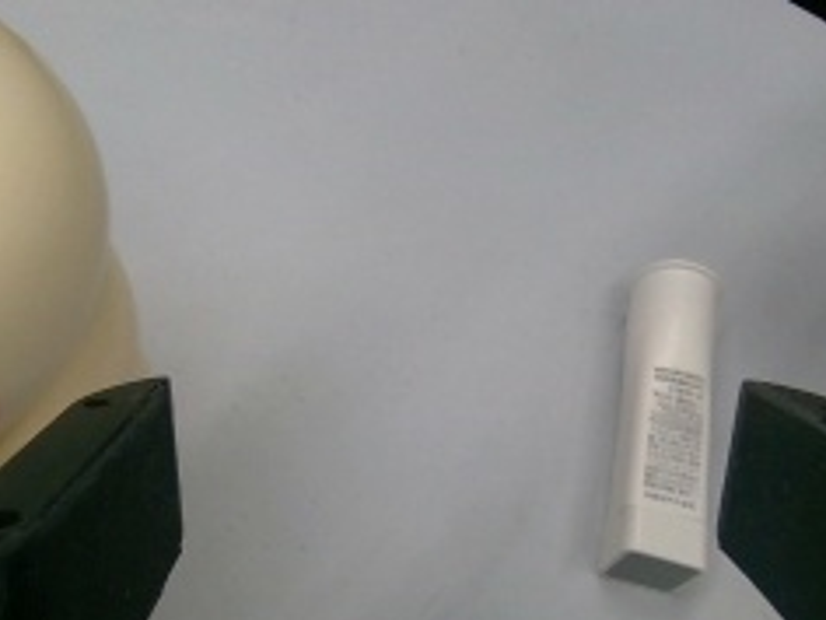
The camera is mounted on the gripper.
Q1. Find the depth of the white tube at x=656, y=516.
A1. 17.4cm

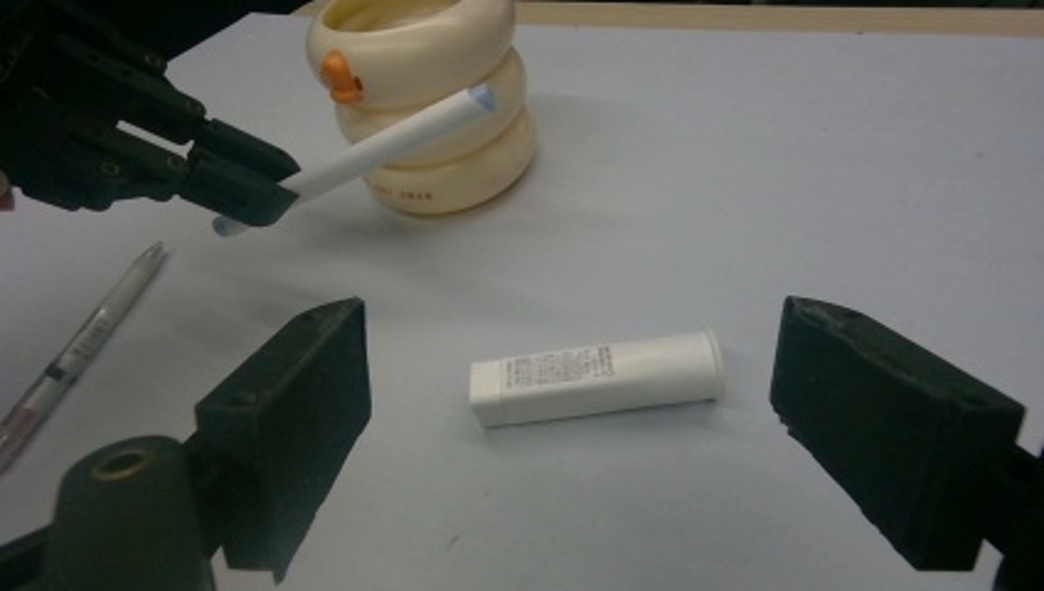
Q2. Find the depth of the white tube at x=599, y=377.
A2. 18.4cm

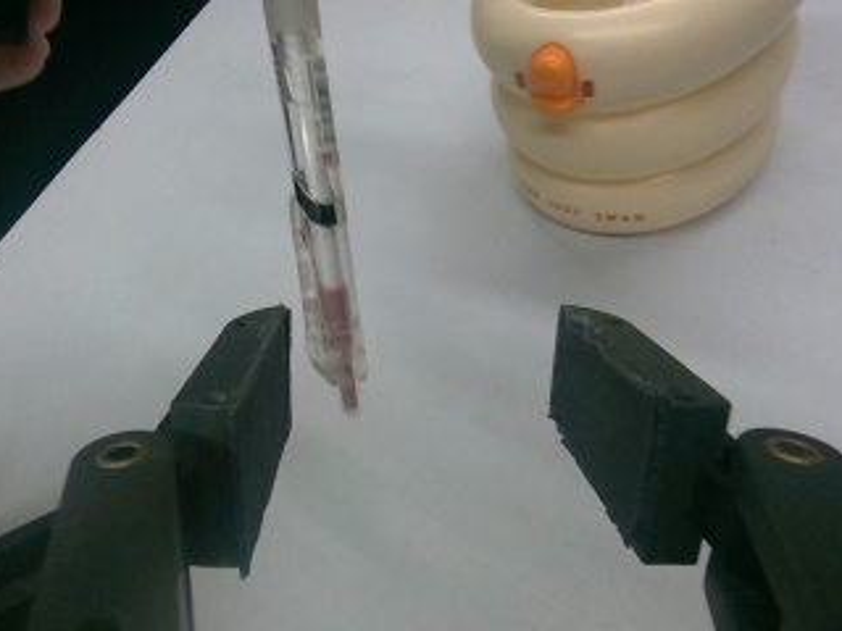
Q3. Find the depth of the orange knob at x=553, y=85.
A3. 17.1cm

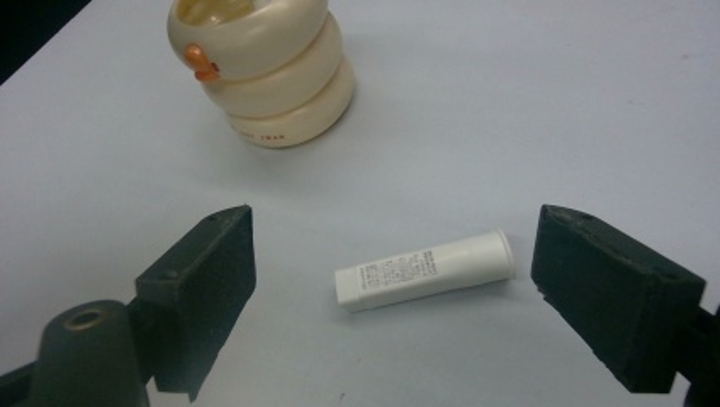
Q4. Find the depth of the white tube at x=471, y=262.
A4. 17.7cm

